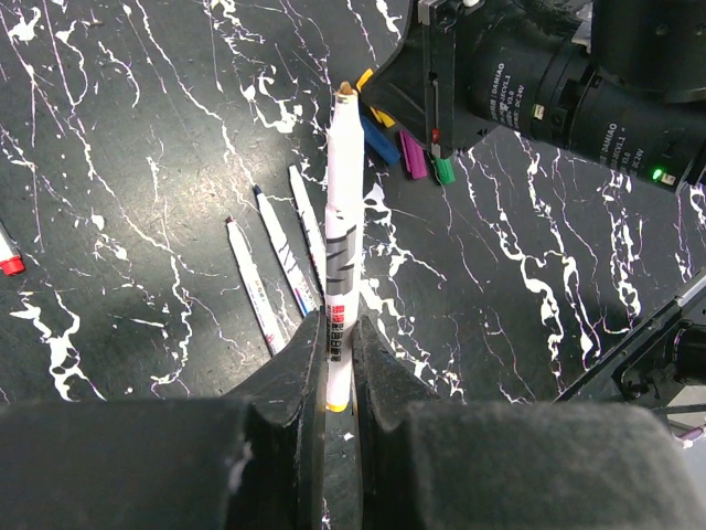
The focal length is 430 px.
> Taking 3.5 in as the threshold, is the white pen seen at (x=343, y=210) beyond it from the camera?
yep
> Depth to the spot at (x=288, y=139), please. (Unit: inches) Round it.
12 in
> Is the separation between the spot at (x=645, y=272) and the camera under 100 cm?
yep
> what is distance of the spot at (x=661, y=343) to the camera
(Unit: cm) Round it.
45 cm
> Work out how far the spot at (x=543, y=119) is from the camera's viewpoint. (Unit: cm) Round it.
20 cm
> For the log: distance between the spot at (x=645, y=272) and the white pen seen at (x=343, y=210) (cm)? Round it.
46 cm
